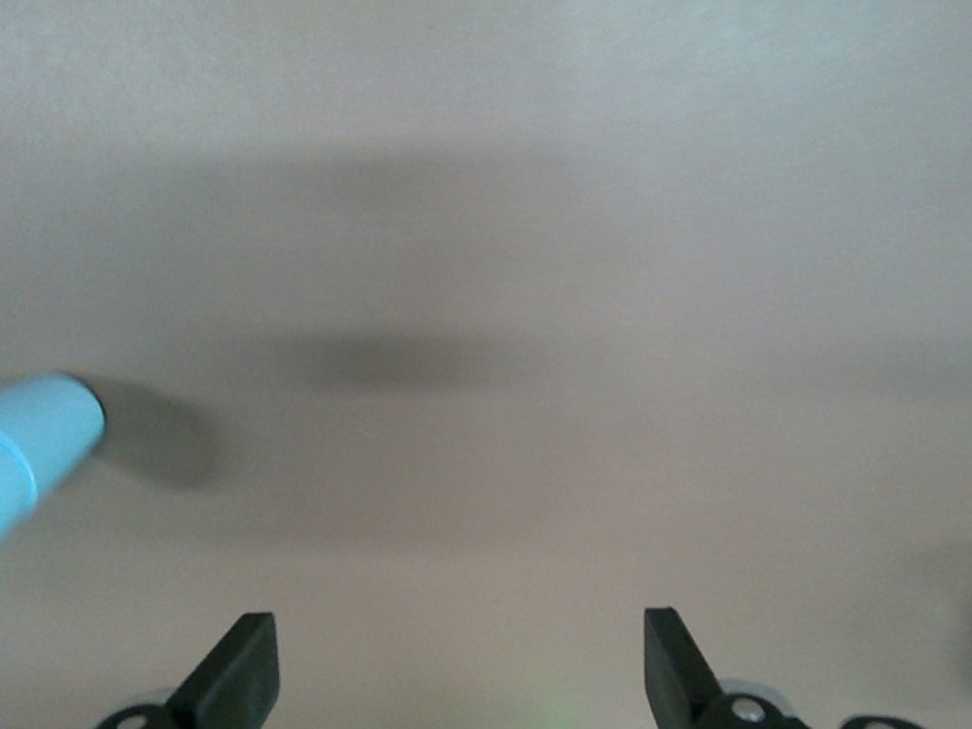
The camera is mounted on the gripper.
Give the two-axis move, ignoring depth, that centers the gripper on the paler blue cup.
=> 28.2 cm to the left / 1.3 cm up
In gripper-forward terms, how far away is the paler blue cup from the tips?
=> 23.7 cm
